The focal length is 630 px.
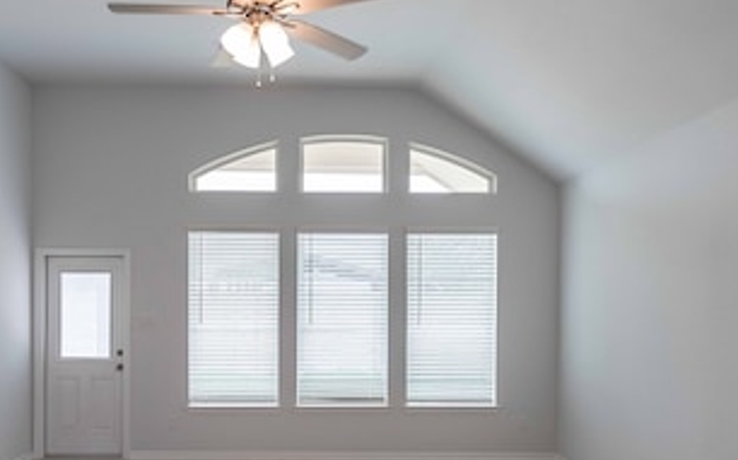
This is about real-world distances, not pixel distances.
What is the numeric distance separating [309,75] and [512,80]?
5.83 feet

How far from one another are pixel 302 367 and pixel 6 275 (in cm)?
271

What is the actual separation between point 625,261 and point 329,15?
2.78 meters

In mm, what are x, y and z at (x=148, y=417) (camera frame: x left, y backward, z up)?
(2065, -5530, -1758)

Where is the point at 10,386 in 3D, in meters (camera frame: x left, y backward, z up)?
(3.13, -5.11, -1.37)

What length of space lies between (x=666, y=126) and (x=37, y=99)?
5229 mm

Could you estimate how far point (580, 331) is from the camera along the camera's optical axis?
552 cm

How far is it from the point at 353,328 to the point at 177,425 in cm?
187

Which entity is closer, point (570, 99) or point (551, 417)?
point (570, 99)

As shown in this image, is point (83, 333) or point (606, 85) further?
point (83, 333)

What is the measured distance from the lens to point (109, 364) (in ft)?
18.3

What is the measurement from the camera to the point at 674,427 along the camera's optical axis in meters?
4.04

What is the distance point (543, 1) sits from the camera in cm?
388

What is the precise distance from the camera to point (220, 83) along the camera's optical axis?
583 centimetres

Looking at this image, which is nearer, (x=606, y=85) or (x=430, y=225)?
(x=606, y=85)

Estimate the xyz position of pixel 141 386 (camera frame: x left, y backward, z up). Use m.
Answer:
(2.14, -5.57, -1.47)

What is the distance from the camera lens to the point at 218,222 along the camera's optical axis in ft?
19.2

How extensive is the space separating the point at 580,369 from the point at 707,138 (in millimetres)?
2344

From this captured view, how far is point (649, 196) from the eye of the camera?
4.55 meters

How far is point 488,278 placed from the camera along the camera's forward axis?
19.8ft

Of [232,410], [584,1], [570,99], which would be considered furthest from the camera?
[232,410]

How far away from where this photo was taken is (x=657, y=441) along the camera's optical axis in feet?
13.8

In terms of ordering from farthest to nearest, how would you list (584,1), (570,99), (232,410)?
(232,410) → (570,99) → (584,1)
